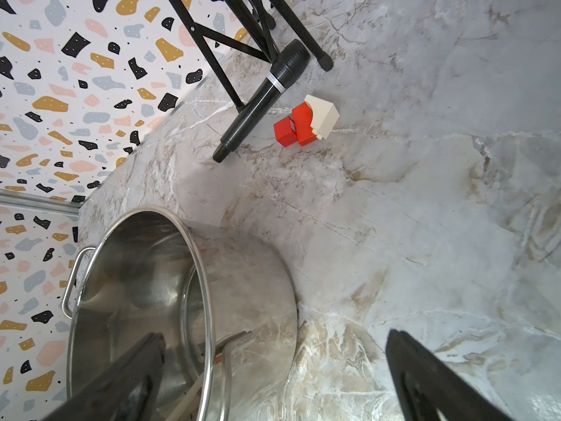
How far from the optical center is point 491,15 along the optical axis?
269 millimetres

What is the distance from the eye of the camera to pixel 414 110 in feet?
0.962

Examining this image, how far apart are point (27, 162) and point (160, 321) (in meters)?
0.612

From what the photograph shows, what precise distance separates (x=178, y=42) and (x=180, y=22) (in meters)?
0.038

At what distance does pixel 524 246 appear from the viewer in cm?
22.4

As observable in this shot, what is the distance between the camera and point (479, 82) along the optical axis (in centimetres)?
26.4

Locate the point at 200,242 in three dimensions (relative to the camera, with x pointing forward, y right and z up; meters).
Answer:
(0.221, -0.075, -0.028)

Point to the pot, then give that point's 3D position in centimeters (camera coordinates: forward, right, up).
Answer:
(249, 284), at (24.9, -3.3, -7.3)

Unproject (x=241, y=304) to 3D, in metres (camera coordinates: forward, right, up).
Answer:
(0.227, -0.038, -0.084)

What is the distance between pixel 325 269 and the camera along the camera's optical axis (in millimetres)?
318

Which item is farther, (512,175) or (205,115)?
(205,115)

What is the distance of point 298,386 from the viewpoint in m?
0.309

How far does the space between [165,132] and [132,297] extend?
395mm

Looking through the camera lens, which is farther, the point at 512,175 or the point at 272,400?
the point at 272,400

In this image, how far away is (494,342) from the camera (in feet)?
0.735

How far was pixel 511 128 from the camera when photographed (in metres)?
0.243

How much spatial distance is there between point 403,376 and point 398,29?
1.280 ft

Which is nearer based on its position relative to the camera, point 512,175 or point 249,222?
point 512,175
